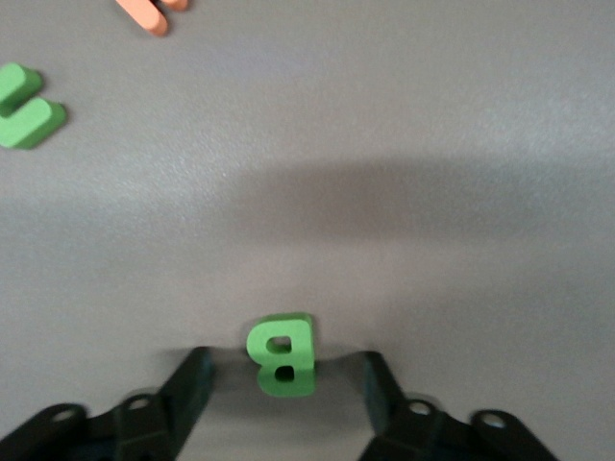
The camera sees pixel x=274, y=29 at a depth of 0.134 m.
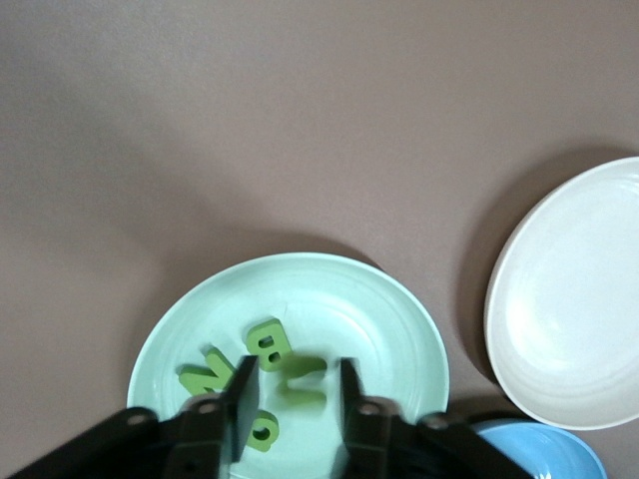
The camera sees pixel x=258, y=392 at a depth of 0.161 m.
